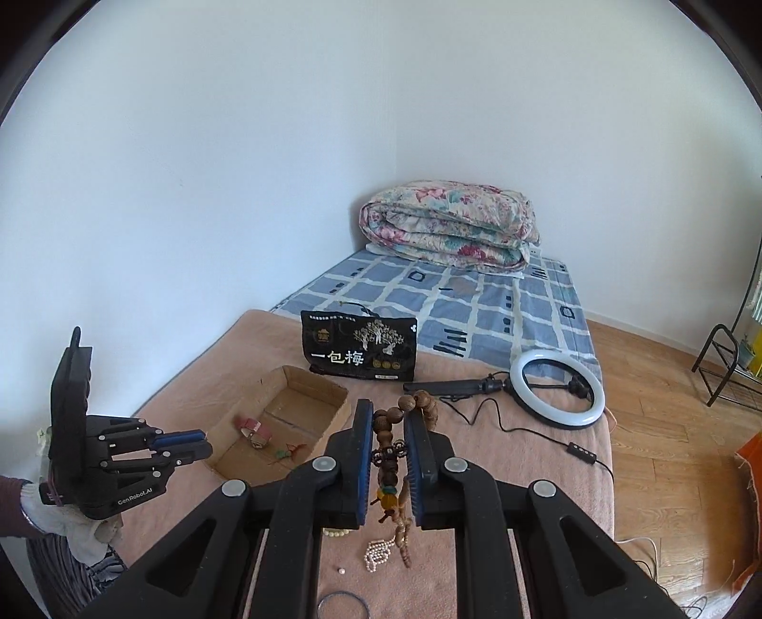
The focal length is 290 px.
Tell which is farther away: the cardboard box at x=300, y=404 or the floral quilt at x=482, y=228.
The floral quilt.
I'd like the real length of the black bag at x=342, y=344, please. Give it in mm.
~235 mm.
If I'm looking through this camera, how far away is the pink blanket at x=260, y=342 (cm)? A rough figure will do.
~72 cm.
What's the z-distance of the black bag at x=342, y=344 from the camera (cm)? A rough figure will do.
~59 cm.
